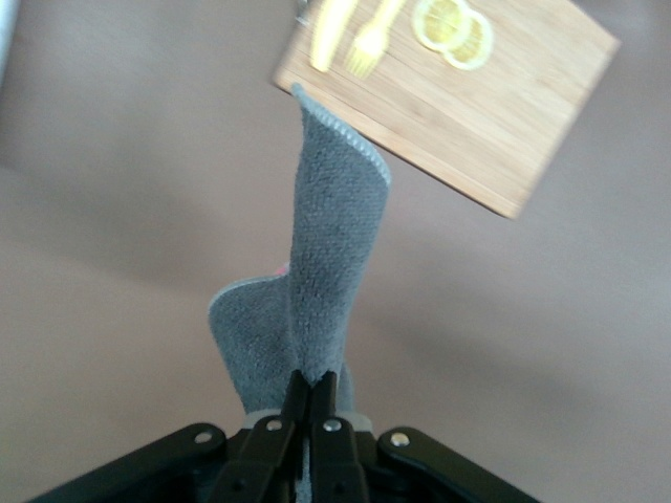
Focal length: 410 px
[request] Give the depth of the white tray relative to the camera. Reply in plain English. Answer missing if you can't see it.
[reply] missing
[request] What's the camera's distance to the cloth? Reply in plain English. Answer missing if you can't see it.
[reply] Maybe 0.142 meters.
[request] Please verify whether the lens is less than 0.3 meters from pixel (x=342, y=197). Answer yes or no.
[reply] Yes
